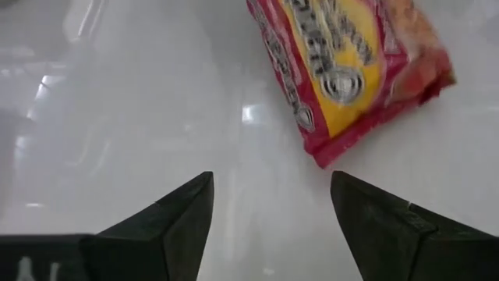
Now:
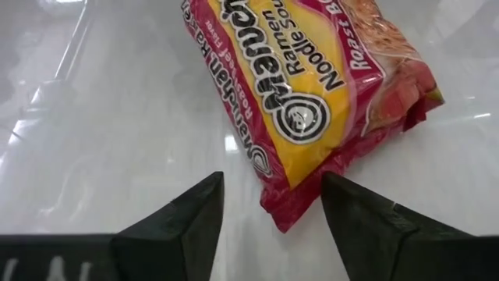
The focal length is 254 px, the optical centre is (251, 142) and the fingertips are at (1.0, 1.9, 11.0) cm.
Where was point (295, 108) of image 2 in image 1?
[337, 77]
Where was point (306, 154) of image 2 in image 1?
[343, 114]
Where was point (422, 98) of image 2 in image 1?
[439, 79]
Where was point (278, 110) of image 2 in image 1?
[325, 78]
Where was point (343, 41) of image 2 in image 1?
[380, 27]
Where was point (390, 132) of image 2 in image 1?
[407, 105]
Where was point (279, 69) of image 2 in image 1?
[327, 46]
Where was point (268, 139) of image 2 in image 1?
[315, 100]
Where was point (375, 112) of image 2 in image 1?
[398, 86]
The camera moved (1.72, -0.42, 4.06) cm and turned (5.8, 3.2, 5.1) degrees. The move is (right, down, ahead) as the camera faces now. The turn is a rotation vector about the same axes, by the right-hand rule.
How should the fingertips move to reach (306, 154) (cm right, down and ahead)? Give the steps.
Same point in image 1: (343, 114)
Lens distortion: too large to triangulate
Estimated depth ≈ 9.9 cm
Right of the camera = (x − centre x) × depth / focal length = (306 − 251) × 9.9 / 254 = 2.1 cm
Down from the camera = (y − centre y) × depth / focal length = (154 − 142) × 9.9 / 254 = 0.5 cm
From the fingertips = (right, down, depth) − fingertips = (2.1, 0.5, 9.9) − (1.0, 1.9, 11.0) = (1.1, -1.4, -1.1) cm
Would closing now pinch that exact spot? maybe
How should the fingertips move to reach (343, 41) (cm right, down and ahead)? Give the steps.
Same point in image 1: (380, 27)
Lens distortion: small
With the camera's turn undone = (380, 27) rotated by (-5.8, -3.2, -5.1) degrees = (349, 50)
Parallax in y = 50 − 41 = 9 px, too small to triangulate
Estimated depth ≈ 11.6 cm
Right of the camera = (x − centre x) × depth / focal length = (343 − 251) × 11.6 / 254 = 4.2 cm
Down from the camera = (y − centre y) × depth / focal length = (41 − 142) × 11.6 / 254 = -4.6 cm
From the fingertips = (right, down, depth) − fingertips = (4.2, -4.6, 11.6) − (1.0, 1.9, 11.0) = (3.2, -6.5, 0.6) cm
Would closing now pinch that exact spot? no
